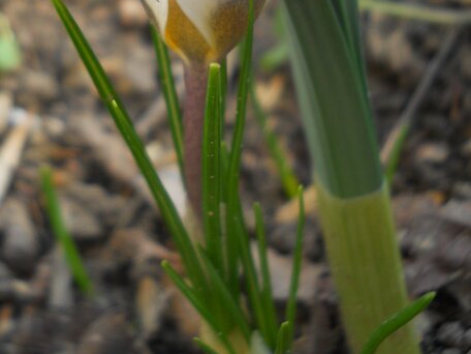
Query: What distance is there between the thin grass blade at pixel x=212, y=168 and the narrow grass blade at pixel x=129, y=140 in millimeters? A rough figure will do.
Result: 13 mm
